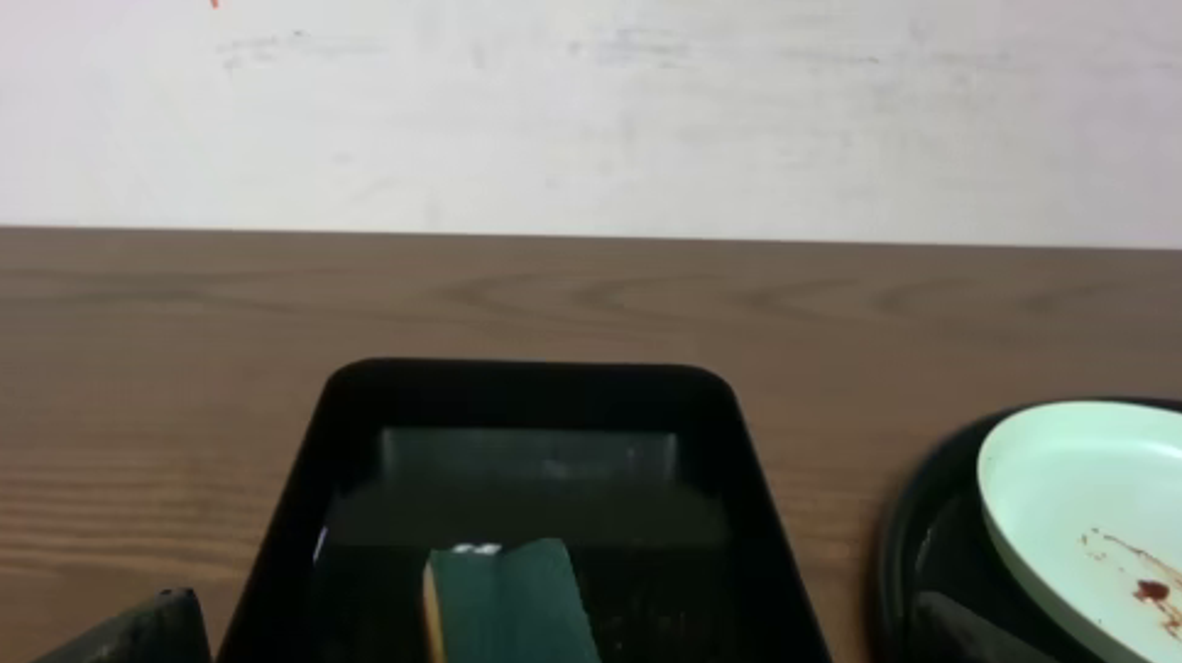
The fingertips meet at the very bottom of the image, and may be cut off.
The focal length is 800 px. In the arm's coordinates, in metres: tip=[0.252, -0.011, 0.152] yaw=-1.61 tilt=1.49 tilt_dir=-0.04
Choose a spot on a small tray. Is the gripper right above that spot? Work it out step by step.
Small tray: pixel (495, 463)
Spot straight below the gripper: below the image
Offset right in the image ~ -0.019 m
Offset up in the image ~ 0.233 m
Image right, in the arm's axes = (cos(yaw), sin(yaw)) = (cos(-1.61), sin(-1.61)) = (-0.039, -0.999)
Image up, in the arm's axes = (-sin(yaw), cos(yaw)) = (0.999, -0.039)
Move = offset right * image right + offset up * image up = -0.019 * (-0.039, -0.999) + 0.233 * (0.999, -0.039) = (0.234, 0.010) m
Goal = tip + move = (0.252, -0.011) + (0.234, 0.010) = (0.486, -0.001) m
Distance to move = sqrt(0.234**2 + 0.010**2) = 0.234 m
Lined up (within 0.02 m)? 0.234 >= 0.02, so no
